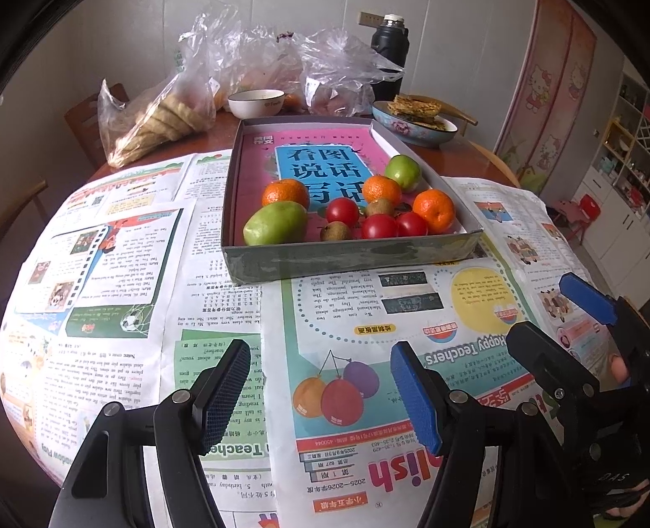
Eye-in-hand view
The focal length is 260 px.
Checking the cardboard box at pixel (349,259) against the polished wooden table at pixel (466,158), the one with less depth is the cardboard box.
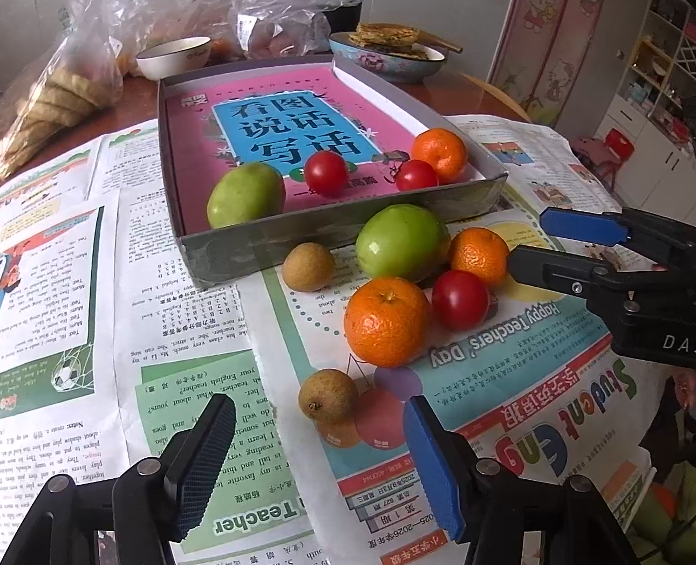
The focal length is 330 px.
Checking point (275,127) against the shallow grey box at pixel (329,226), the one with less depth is the shallow grey box at pixel (329,226).
